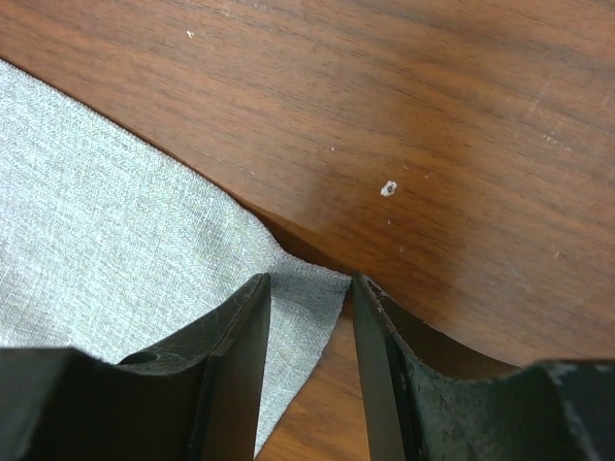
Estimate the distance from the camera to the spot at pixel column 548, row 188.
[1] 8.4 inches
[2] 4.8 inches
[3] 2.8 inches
2
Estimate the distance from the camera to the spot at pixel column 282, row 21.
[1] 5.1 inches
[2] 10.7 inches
1
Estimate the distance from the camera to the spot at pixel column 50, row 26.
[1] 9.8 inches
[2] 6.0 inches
2
